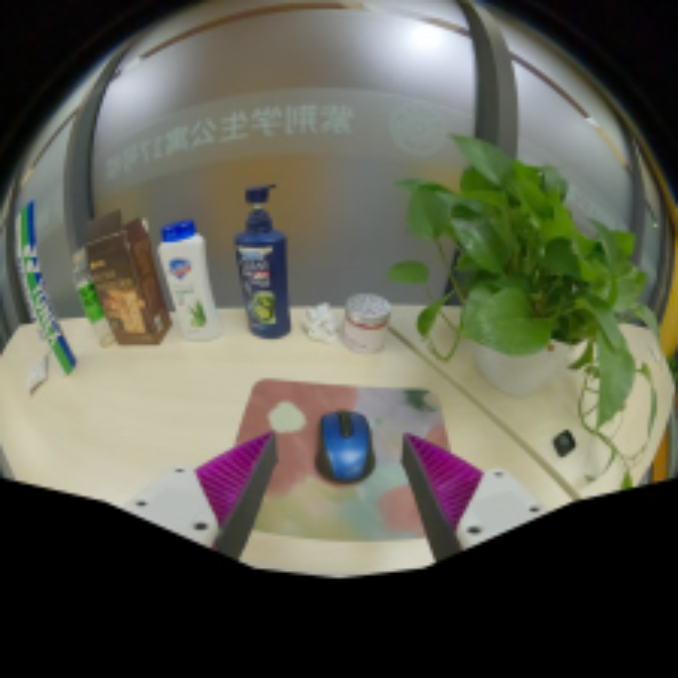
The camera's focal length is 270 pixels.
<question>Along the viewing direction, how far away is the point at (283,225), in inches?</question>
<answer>About 19.8 inches</answer>
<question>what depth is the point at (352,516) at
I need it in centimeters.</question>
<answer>About 22.1 centimeters</answer>
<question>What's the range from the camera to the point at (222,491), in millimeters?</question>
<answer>About 87 millimeters</answer>
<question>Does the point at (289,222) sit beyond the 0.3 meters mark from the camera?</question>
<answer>Yep</answer>
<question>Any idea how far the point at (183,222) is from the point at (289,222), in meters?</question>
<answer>About 0.236 meters</answer>
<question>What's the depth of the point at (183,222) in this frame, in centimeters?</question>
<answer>About 31.2 centimeters</answer>
